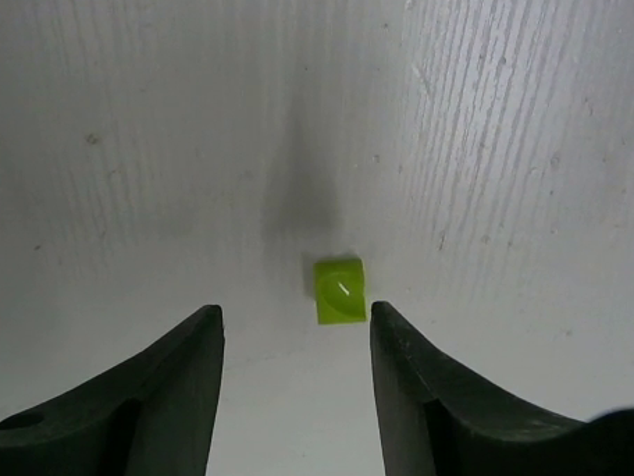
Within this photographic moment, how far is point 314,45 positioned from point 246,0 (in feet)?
0.068

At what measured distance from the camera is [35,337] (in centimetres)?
19.6

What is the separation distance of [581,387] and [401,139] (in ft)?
0.420

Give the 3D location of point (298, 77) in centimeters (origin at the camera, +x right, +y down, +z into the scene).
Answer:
(-0.5, -4.4, 15.1)

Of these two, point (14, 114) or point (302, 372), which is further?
point (302, 372)

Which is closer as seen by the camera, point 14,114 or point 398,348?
point 398,348

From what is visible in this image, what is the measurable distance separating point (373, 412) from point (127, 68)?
0.502 ft

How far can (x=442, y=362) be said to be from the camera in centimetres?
10.1

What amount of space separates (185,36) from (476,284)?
0.394 feet

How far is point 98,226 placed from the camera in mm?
174

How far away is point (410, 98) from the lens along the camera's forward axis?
15.5 centimetres

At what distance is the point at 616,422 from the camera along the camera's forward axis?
0.115ft

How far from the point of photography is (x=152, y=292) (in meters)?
0.187

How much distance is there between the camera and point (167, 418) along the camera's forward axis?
95 mm

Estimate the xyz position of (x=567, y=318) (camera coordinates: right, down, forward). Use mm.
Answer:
(90, 29, 195)

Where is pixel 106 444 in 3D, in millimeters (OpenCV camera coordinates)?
(-26, 26, 67)

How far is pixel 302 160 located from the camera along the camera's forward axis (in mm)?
164

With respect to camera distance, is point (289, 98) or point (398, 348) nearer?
point (398, 348)

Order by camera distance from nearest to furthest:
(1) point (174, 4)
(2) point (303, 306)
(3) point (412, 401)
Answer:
1. (3) point (412, 401)
2. (1) point (174, 4)
3. (2) point (303, 306)

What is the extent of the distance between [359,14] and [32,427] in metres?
0.120

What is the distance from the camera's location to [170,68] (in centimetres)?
15.0

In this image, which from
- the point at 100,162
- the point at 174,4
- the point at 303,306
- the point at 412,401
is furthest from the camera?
the point at 303,306

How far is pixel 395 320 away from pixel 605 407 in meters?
0.141
